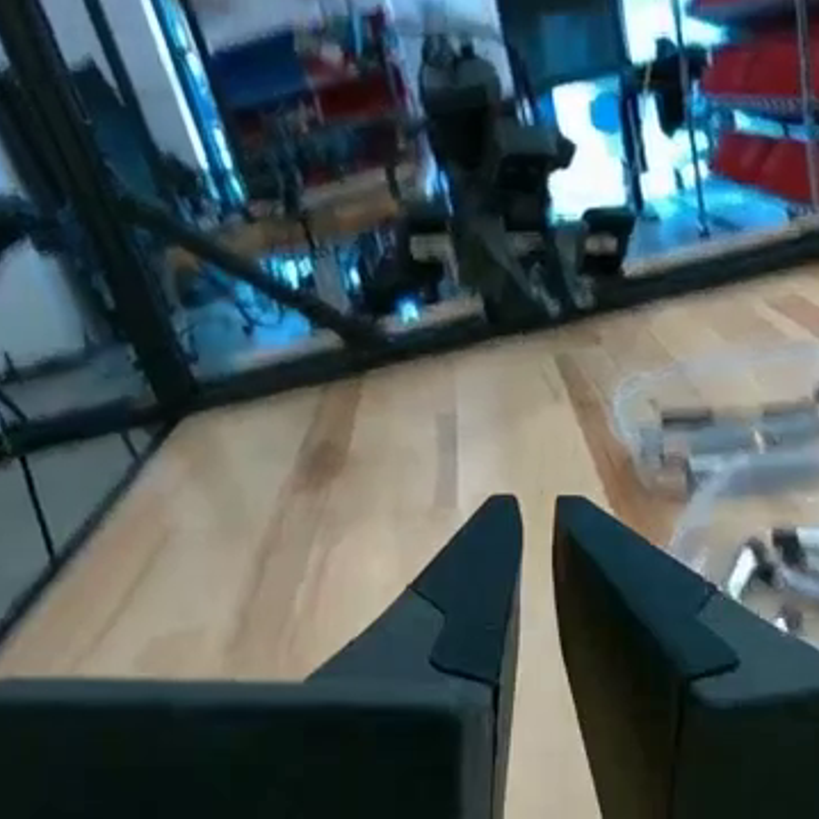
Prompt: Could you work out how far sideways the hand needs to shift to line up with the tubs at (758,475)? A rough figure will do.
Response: Right 145 mm.

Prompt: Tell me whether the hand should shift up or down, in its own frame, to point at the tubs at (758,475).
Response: Down.

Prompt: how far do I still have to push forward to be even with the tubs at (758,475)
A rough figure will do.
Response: About 285 mm.

